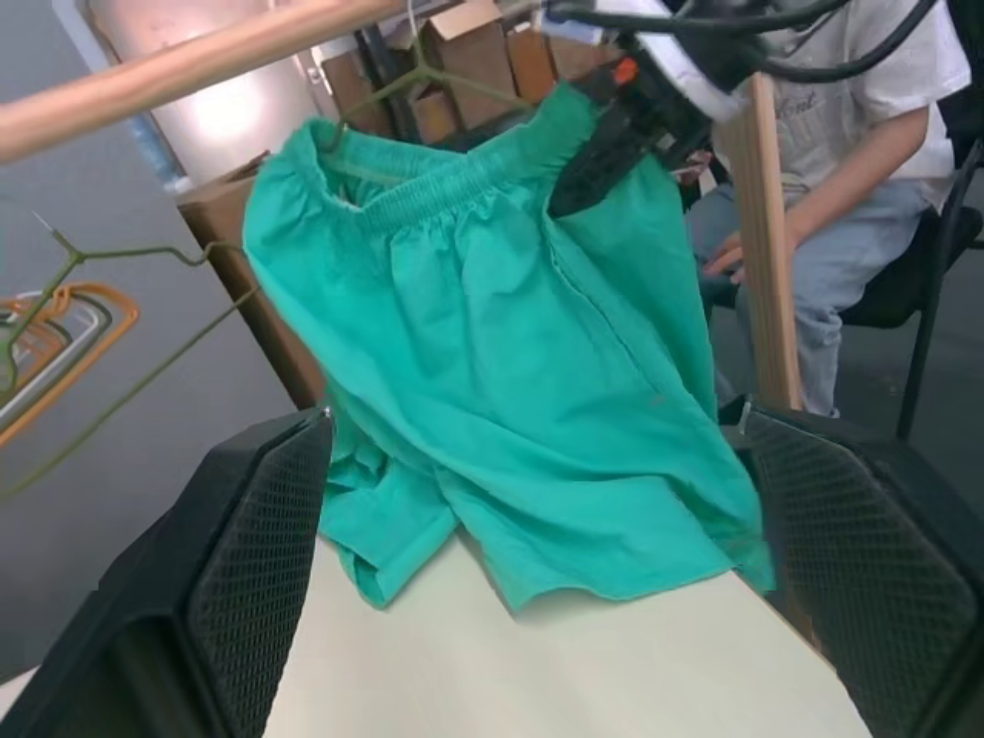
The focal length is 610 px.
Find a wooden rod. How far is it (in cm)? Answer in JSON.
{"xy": [749, 134], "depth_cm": 51.9}
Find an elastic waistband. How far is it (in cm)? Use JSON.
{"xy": [435, 180], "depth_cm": 35.1}
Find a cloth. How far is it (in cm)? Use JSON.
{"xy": [514, 354], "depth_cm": 36.3}
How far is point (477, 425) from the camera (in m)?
0.359
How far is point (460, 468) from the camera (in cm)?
33.7
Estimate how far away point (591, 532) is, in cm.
31.9
